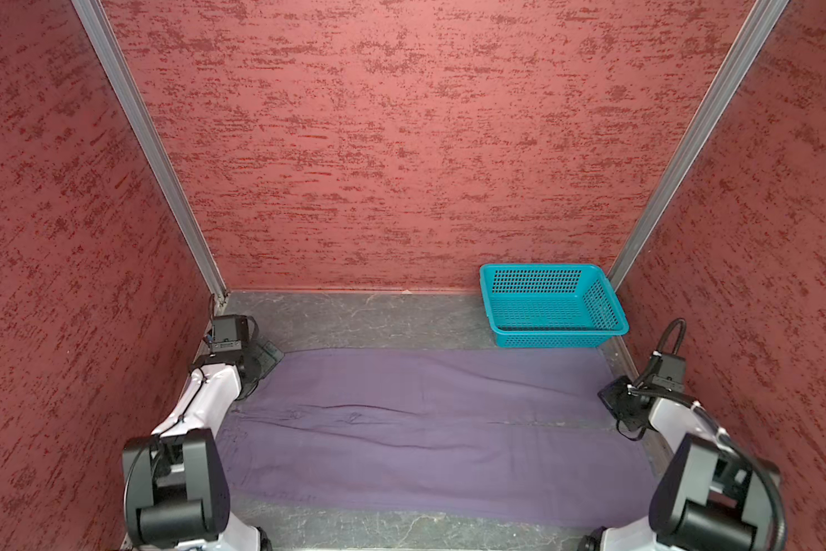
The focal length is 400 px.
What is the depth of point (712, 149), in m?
0.866
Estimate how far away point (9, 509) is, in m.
0.589
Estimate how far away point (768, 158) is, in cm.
73.3
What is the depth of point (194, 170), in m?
0.966
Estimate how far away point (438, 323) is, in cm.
117.5
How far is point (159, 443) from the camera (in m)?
0.475
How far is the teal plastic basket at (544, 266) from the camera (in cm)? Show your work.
Edge pixels: (480, 265), (608, 266)
Physical span ≈ 37.1 cm
Span in the image = √((608 − 480)² + (266 − 265)²) = 128 px
Depth = focal length × physical span / span in the image = 400 × 37.1 / 128 = 115.9 cm
